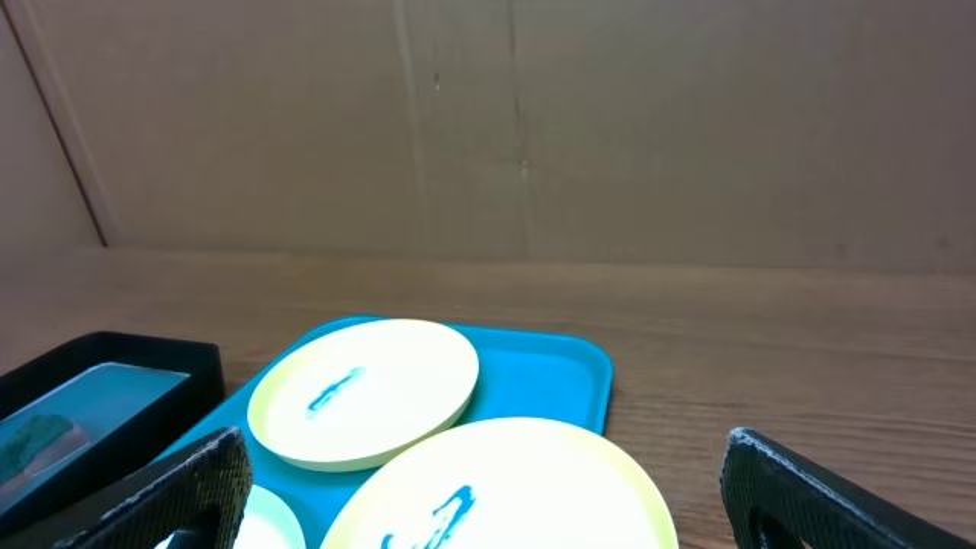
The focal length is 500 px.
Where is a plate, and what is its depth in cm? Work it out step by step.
Position in the image: (371, 388)
Endpoints: (263, 444), (468, 342)
Size in pixels = sqrt((468 - 263)^2 + (444 - 342)^2) = 229 px
Physical size: about 18.0 cm
Distance = focal length * physical size / size in pixels = 500 * 18.0 / 229 = 39.3 cm
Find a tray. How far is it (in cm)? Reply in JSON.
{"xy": [546, 371], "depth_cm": 42.2}
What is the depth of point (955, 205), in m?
0.486
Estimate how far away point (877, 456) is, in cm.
30.8
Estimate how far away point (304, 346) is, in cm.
46.0
